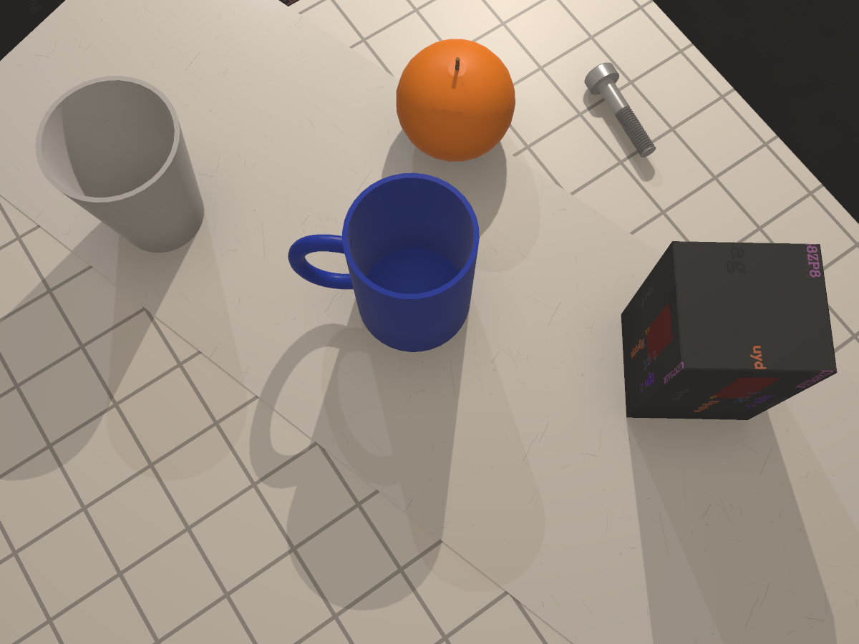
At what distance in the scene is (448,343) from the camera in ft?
1.78

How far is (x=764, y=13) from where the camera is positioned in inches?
28.46

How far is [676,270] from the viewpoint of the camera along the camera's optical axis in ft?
1.40

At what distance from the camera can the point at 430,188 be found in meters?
0.47

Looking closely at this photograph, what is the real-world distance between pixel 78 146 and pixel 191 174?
0.07 meters

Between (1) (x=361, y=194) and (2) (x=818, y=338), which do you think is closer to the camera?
(2) (x=818, y=338)

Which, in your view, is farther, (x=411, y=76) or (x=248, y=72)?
(x=248, y=72)

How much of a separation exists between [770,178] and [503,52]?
0.21 meters

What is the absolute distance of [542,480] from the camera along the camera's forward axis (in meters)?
0.52

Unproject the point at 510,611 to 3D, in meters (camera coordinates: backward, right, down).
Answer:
(-0.492, 0.048, 0.171)

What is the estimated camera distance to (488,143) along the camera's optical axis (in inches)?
21.36

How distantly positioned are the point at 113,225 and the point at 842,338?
1.536ft

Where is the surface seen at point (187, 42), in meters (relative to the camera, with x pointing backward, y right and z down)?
(-0.612, -0.178, -0.206)

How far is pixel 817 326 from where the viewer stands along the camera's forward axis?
41.7 cm

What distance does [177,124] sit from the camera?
476 mm

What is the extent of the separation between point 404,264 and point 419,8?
0.682ft

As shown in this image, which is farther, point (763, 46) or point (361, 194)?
point (763, 46)
